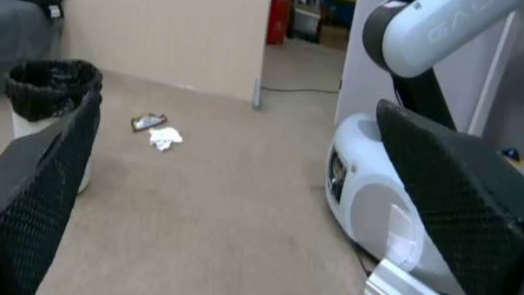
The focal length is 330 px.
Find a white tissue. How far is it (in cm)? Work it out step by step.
Position in the image: (165, 136)
Edge pixels: (149, 140), (182, 137)
Size in the image = sqrt((182 - 149)^2 + (140 - 137)^2) = 33 px
Real size: about 14.0 cm
Distance from the camera = focal length * real size / size in the image = 330 * 14.0 / 33 = 140.0 cm
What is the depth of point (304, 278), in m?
0.822
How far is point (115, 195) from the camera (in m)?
0.989
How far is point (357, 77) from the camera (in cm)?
181.1
